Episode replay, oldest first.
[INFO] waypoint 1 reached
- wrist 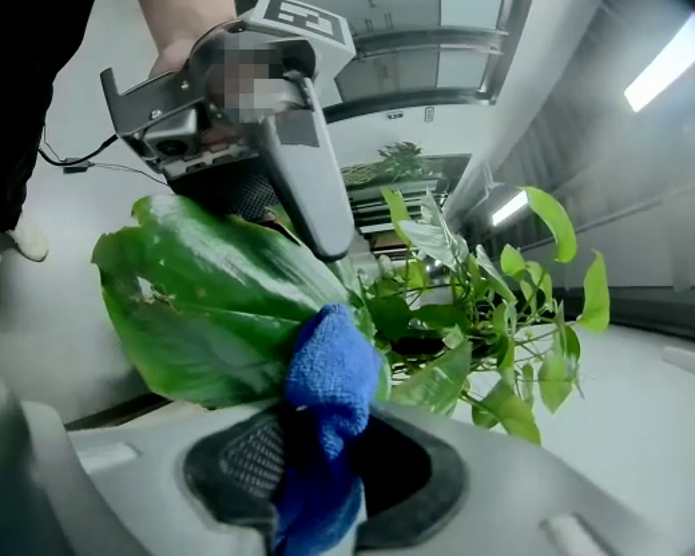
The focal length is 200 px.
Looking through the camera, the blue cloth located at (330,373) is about 7 cm away.
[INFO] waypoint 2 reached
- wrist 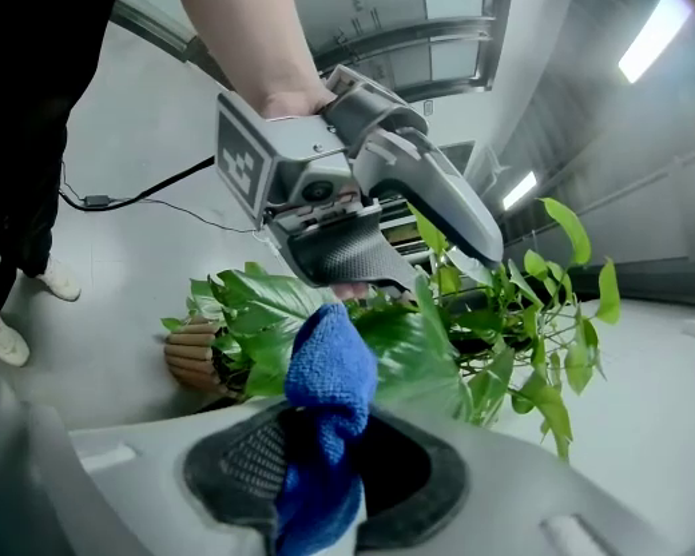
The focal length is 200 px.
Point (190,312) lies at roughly 77 cm from the camera.
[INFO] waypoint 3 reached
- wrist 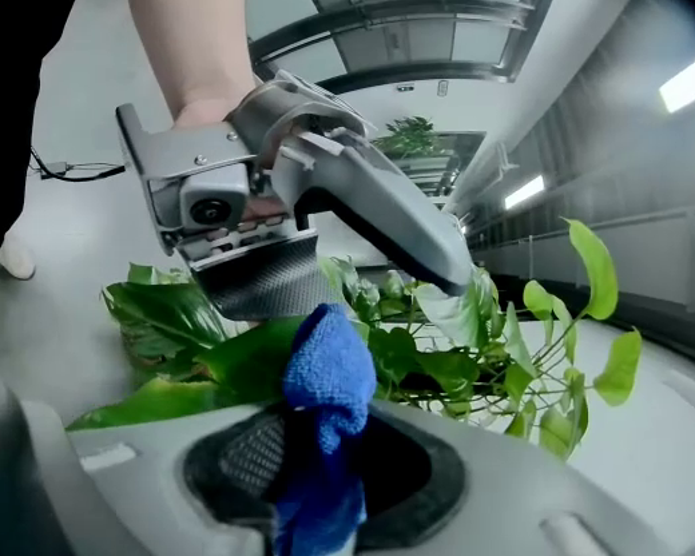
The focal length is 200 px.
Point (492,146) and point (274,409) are 448 cm apart.
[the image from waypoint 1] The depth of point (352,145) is 275 cm.
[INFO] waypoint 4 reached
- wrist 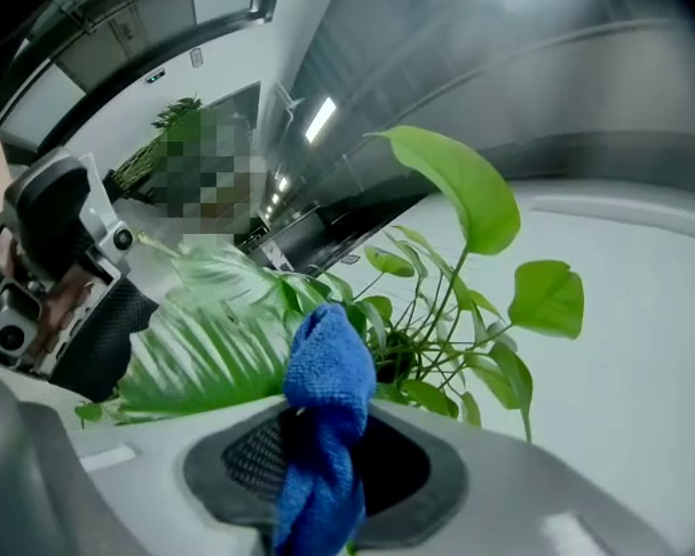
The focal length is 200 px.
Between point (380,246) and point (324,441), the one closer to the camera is point (324,441).
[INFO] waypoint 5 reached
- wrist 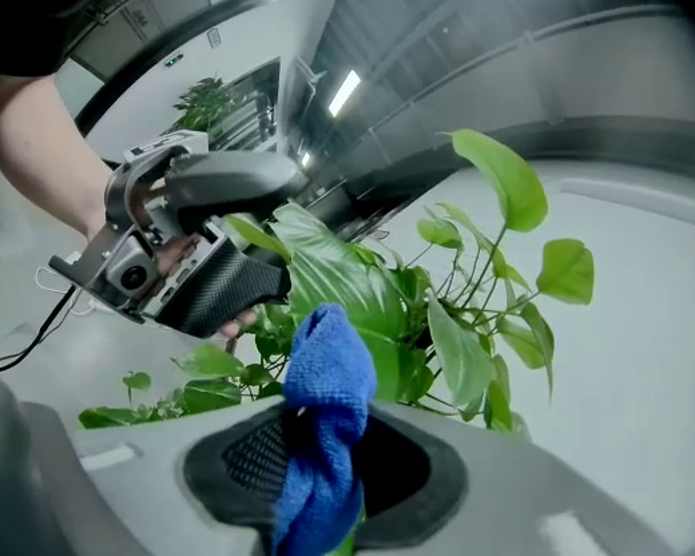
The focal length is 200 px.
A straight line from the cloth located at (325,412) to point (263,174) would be 11 cm long.
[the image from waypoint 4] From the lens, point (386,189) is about 288 cm away.
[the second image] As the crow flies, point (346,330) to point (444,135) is 377 cm.
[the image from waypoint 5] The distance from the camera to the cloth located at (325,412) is 6 cm.
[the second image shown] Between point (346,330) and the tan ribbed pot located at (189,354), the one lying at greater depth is the tan ribbed pot located at (189,354).
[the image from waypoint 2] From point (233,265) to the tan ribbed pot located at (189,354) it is 77 cm.
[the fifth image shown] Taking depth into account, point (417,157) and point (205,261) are 305 cm apart.
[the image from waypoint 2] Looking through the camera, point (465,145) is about 293 cm away.
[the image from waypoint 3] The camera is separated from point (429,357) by 31 cm.
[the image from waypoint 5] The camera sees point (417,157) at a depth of 250 cm.
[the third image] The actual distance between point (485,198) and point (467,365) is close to 497 cm.
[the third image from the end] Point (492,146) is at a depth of 286 cm.
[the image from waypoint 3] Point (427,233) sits 8 cm from the camera.
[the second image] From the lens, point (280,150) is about 8 cm away.
